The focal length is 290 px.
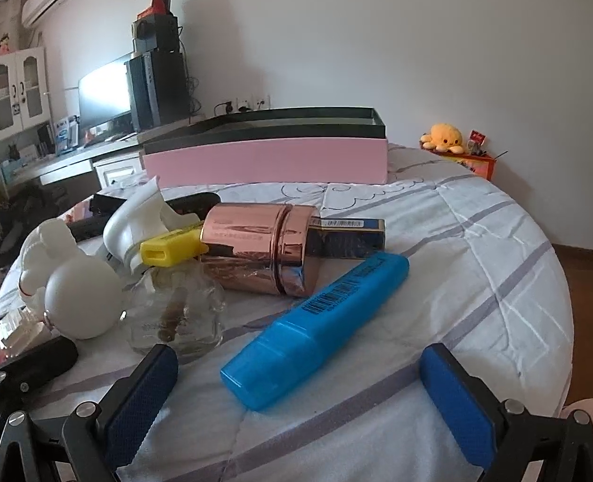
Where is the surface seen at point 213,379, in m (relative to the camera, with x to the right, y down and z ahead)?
(-0.032, 0.052, 0.097)

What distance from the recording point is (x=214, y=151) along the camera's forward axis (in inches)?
11.76

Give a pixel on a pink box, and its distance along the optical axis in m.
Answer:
(265, 161), 0.297 m

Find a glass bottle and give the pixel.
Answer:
[175, 314]

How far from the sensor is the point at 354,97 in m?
1.22

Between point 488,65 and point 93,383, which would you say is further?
point 488,65

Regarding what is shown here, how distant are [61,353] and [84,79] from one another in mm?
1942

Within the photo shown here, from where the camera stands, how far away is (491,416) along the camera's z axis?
0.05m

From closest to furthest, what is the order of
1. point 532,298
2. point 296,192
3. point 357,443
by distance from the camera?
point 357,443, point 532,298, point 296,192

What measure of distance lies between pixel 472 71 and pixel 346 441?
1.52 meters

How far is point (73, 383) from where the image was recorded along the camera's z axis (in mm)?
90

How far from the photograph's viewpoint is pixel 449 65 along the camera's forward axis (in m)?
1.04

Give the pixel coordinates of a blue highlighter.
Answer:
(317,329)

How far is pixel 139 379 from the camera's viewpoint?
7.4cm

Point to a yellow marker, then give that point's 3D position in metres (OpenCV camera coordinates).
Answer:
(171, 249), at (-0.056, 0.003, 0.121)

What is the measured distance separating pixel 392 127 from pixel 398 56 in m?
0.36

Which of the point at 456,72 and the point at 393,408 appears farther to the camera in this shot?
the point at 456,72

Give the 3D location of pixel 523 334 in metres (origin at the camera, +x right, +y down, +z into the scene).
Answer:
(0.105, 0.041, 0.098)

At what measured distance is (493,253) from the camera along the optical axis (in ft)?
0.51

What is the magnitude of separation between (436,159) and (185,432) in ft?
1.32

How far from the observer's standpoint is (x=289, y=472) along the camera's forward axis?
66 mm

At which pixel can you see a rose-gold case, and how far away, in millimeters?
(260, 249), 126 millimeters
